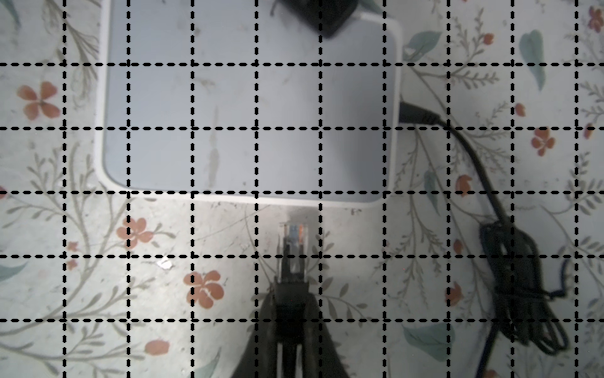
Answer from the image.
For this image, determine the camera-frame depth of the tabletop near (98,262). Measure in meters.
Roughly 0.086 metres from the viewpoint.
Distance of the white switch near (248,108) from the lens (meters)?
Maybe 0.079 metres.
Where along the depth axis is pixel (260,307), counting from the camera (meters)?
Pixel (260,307) sits about 0.097 metres away.
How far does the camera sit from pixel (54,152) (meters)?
Close to 0.082 metres.
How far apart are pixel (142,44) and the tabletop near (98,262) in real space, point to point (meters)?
Approximately 0.080 metres.
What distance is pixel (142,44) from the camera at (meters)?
I'd say 0.072 metres.
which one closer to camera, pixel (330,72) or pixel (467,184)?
I'd say pixel (330,72).
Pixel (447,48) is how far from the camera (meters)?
Maybe 0.112 metres.
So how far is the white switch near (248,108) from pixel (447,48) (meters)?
It's about 0.112 metres.
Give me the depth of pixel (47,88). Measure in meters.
Looks like 0.081 metres.
